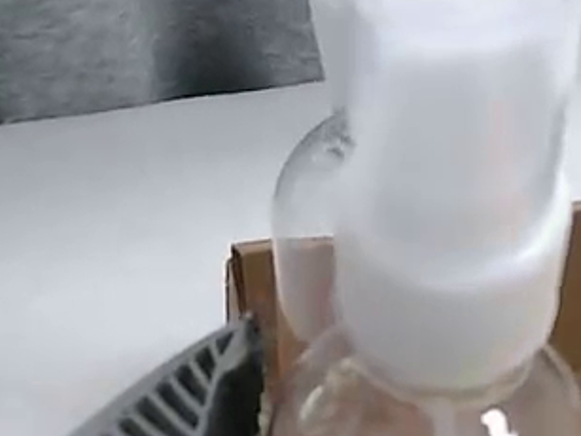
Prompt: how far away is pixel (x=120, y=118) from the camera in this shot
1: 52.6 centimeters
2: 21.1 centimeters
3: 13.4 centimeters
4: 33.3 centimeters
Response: 4

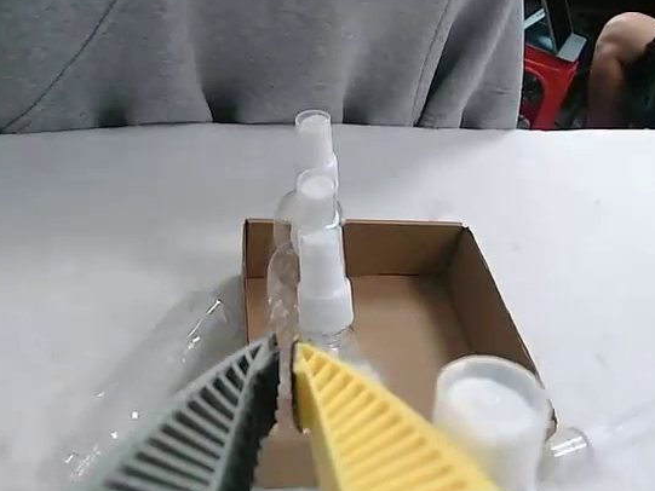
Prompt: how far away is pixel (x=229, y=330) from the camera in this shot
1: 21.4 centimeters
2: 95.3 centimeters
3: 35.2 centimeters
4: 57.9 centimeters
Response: 3

